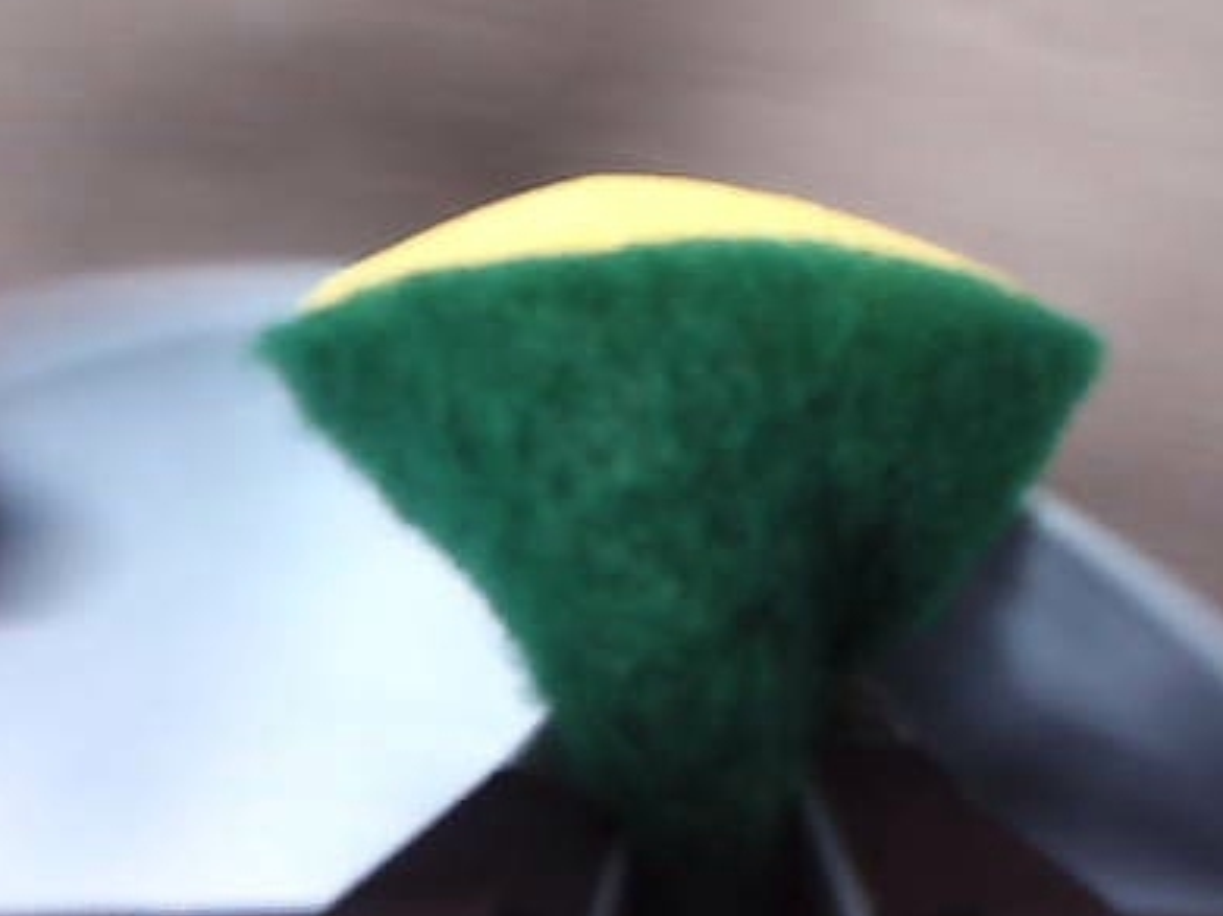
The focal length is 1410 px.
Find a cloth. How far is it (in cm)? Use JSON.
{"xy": [688, 472], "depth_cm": 9.0}
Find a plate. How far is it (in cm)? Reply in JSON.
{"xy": [92, 594], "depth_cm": 21.0}
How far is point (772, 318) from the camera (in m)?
0.09
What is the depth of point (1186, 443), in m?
0.25
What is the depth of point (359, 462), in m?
0.10
